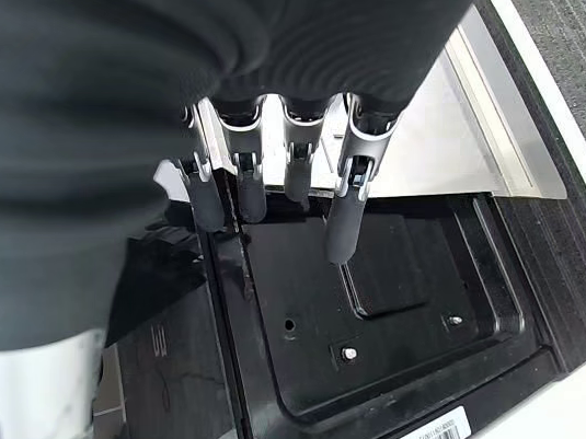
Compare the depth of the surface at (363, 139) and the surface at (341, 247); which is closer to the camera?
The surface at (363, 139)

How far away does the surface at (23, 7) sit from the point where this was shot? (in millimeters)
39 mm

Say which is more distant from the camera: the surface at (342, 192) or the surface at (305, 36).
The surface at (342, 192)

